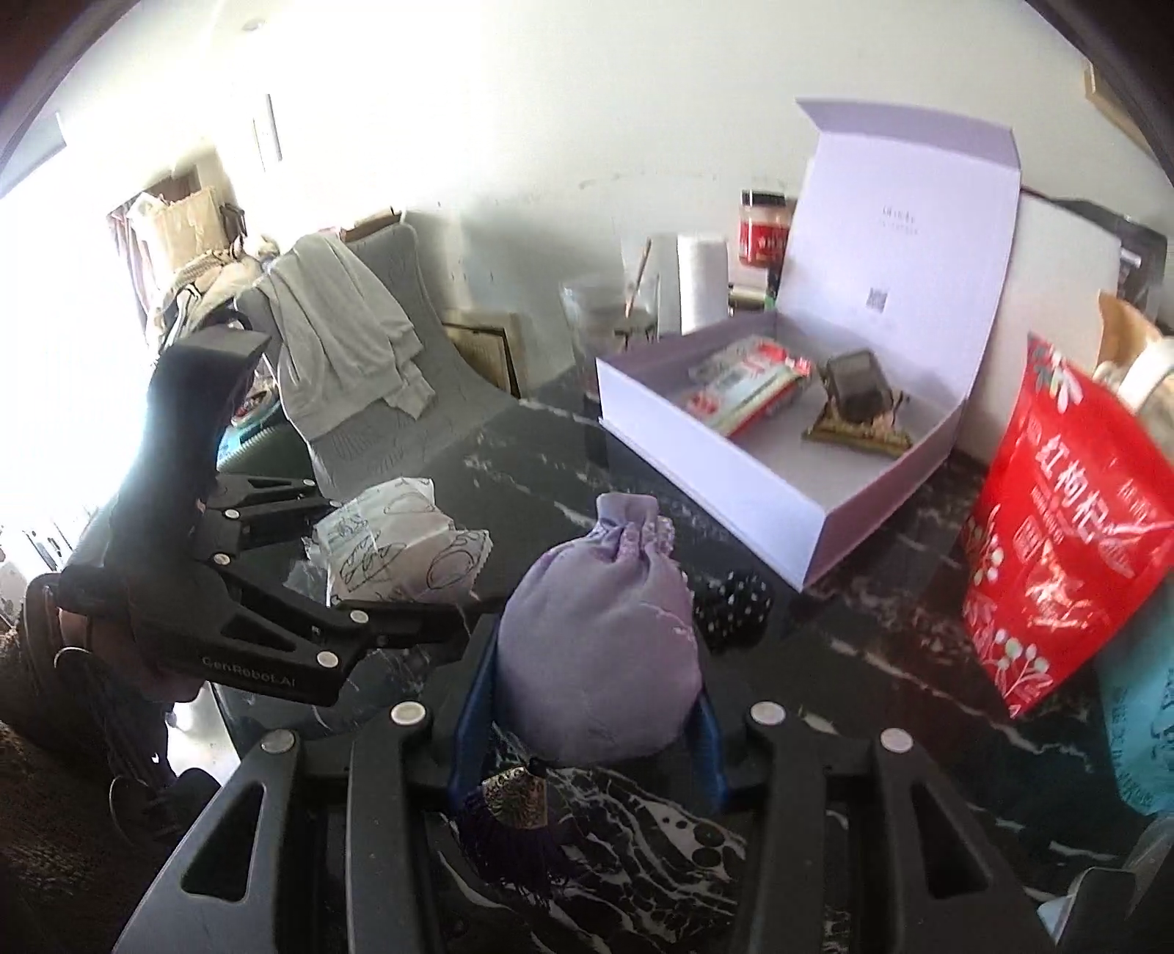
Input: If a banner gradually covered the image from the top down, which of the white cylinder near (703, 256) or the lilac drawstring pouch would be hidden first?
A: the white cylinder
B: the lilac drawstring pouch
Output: A: the white cylinder
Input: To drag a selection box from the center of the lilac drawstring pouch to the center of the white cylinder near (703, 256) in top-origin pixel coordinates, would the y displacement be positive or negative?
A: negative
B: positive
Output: A: negative
